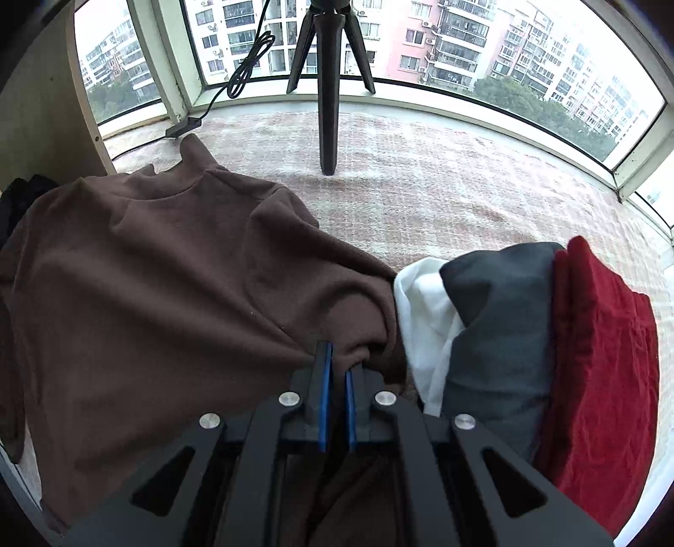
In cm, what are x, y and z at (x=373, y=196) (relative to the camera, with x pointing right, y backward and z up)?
(3.9, -26.6, 9.0)

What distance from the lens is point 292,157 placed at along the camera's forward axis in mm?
284

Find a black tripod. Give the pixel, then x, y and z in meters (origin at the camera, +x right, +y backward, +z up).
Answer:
(329, 84), at (-0.007, -0.181, 0.173)

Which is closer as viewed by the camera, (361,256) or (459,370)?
(459,370)

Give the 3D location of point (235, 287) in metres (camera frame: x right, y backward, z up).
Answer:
(-0.064, -0.155, -0.005)

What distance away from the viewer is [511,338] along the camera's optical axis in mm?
93

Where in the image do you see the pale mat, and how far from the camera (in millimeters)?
(463, 180), 282 millimeters

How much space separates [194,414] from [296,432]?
0.103 m

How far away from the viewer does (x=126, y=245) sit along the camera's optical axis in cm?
15.5

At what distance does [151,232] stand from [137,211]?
1.26 inches

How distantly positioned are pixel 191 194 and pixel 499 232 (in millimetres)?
317

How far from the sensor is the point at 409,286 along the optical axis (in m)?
0.146

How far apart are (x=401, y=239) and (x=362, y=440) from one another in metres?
0.209

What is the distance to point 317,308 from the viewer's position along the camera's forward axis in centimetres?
14.6

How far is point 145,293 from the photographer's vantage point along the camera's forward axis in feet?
0.482

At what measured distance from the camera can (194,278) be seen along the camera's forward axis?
152 mm

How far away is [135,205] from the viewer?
0.543 ft

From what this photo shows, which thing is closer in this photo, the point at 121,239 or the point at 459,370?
the point at 459,370

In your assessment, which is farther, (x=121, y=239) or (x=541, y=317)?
(x=121, y=239)
